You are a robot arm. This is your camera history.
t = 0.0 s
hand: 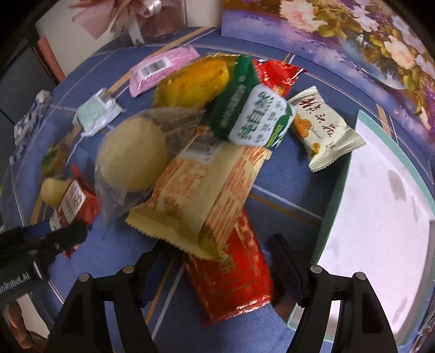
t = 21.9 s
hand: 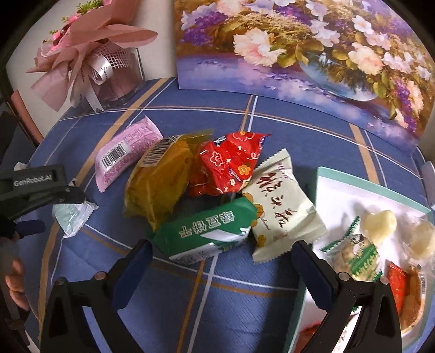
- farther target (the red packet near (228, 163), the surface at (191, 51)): surface at (191, 51)
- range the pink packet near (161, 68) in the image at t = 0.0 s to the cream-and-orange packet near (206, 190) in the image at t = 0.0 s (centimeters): 16.7
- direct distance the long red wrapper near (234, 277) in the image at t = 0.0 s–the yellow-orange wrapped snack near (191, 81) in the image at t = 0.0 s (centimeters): 14.5
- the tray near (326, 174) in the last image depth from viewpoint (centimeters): 14.3
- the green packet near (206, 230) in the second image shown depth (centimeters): 10.6
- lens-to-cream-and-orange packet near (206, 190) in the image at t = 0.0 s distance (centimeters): 8.7
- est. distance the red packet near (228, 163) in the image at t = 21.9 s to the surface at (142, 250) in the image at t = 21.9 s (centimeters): 8.9
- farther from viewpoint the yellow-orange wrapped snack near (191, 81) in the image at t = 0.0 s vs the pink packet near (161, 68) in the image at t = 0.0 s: pink packet
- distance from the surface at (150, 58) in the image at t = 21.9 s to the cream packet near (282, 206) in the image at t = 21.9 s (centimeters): 43.3
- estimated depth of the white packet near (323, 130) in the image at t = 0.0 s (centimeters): 10.7
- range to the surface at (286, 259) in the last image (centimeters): 12.9
